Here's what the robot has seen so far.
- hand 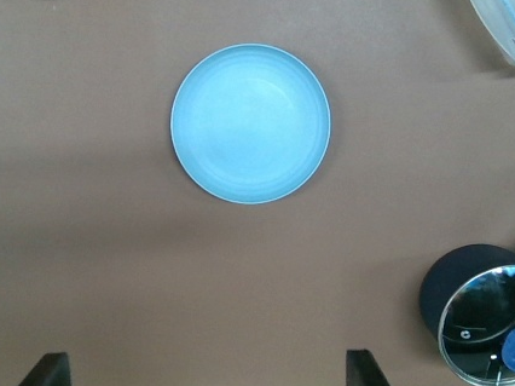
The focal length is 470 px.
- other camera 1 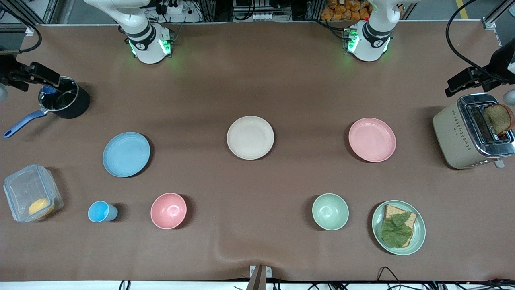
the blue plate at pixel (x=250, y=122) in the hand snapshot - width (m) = 0.203
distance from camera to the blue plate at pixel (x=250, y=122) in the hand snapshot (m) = 0.605
